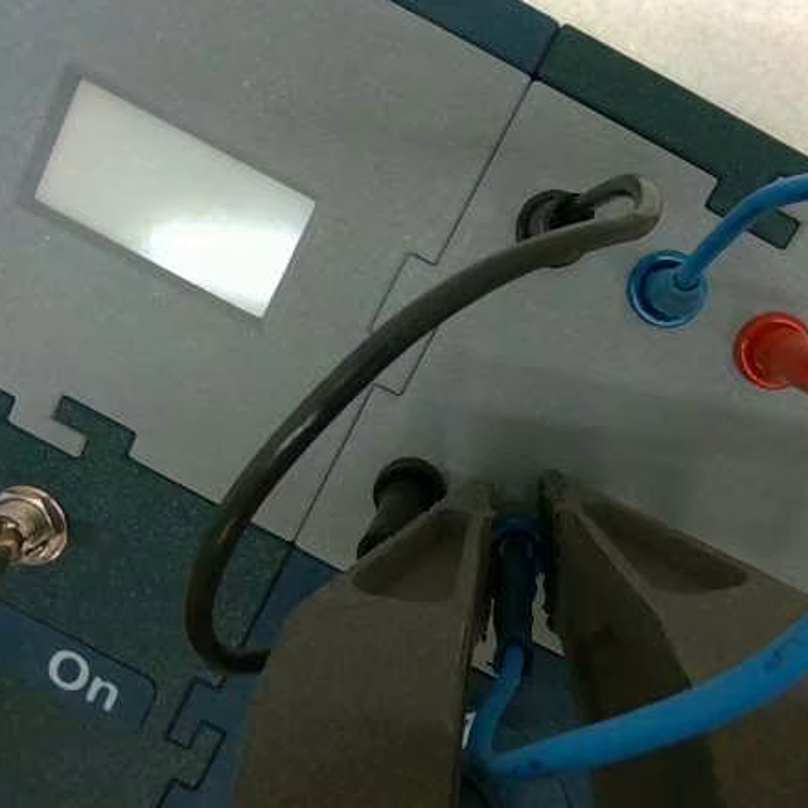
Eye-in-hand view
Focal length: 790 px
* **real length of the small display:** 5 centimetres
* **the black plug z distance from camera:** 14 centimetres
